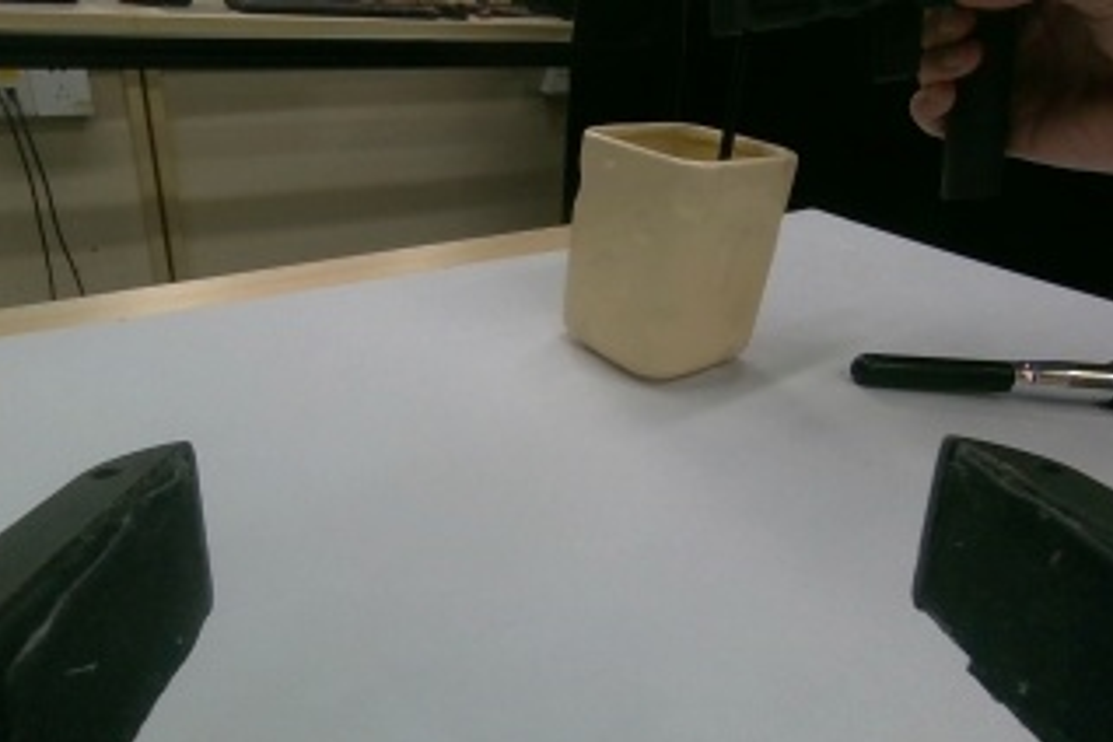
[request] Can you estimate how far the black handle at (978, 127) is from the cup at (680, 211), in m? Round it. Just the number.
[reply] 0.13
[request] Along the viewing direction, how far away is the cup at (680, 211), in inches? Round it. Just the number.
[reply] 13
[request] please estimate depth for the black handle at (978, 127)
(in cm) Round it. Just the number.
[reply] 33
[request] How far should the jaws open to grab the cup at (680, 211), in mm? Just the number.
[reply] 97
